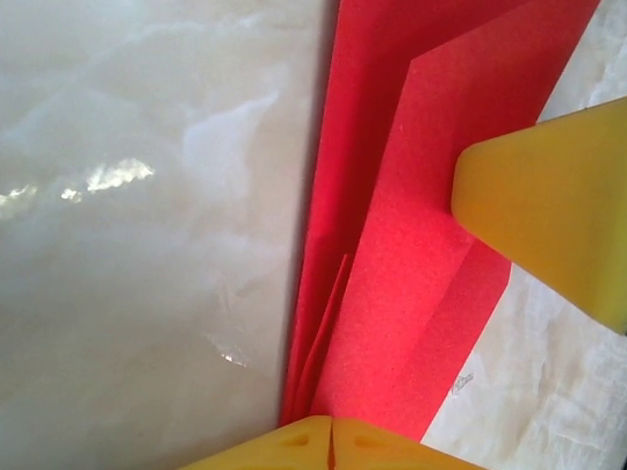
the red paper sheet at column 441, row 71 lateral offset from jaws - Right: 0.024 m
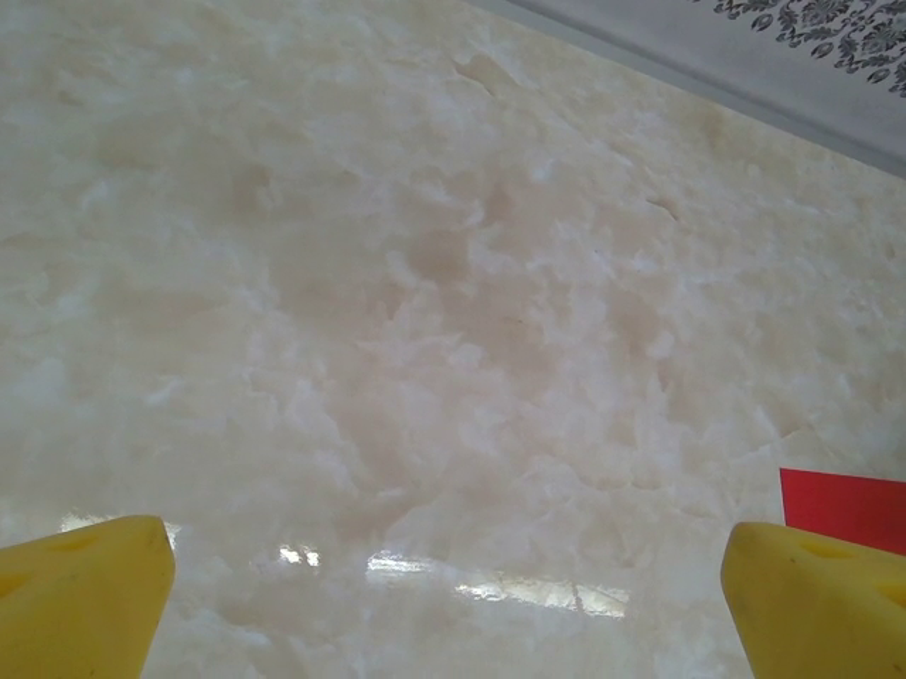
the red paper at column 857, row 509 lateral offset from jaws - Right: 0.275 m
